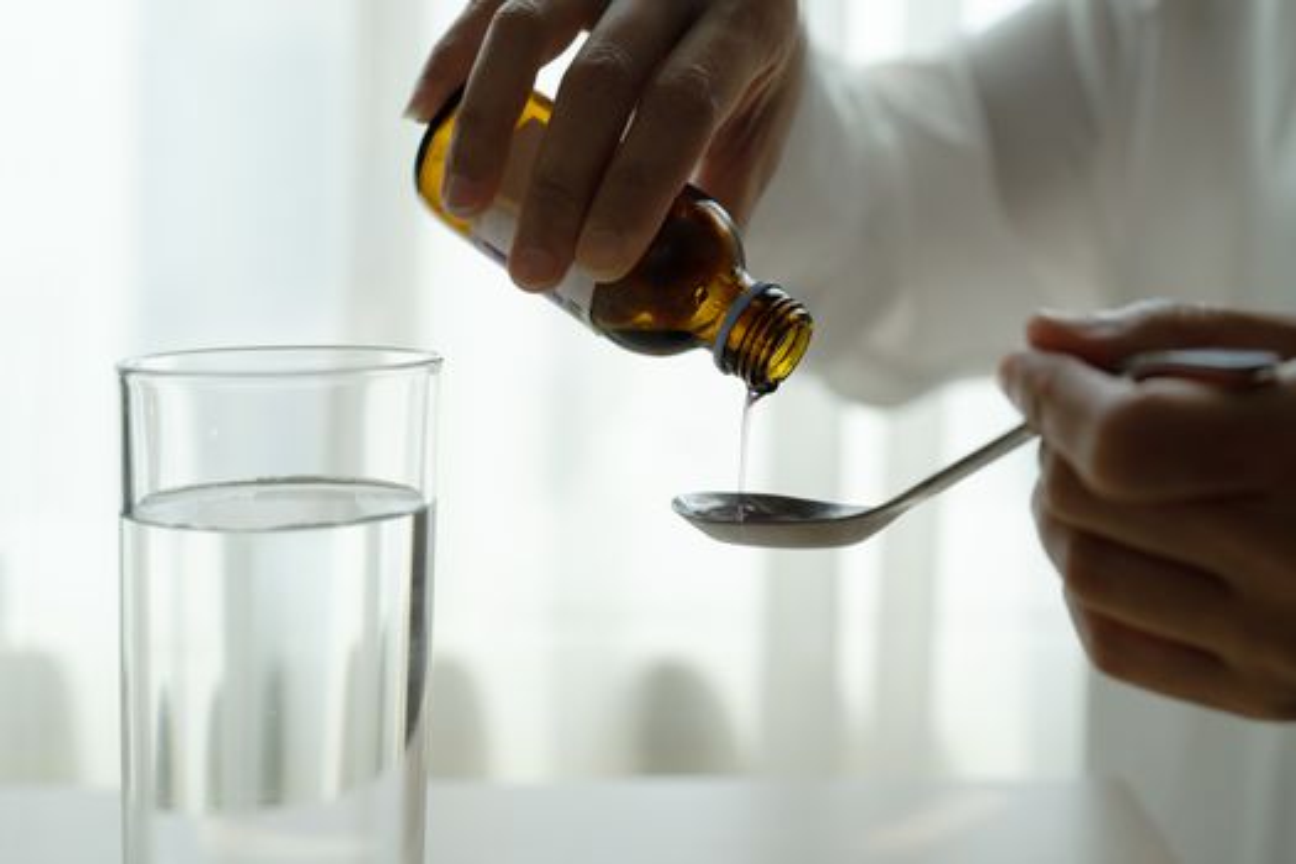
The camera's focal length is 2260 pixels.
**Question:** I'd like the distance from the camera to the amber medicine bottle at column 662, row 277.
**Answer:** I'd say 22.6 in.

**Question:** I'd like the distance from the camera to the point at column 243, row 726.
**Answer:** I'd say 17.9 in.

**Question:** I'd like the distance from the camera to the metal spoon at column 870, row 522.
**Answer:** I'd say 21.4 in.

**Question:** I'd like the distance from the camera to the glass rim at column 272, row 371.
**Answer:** I'd say 17.8 in.

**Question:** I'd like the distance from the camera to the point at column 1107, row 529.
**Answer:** I'd say 20.2 in.

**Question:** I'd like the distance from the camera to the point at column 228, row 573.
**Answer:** I'd say 17.7 in.

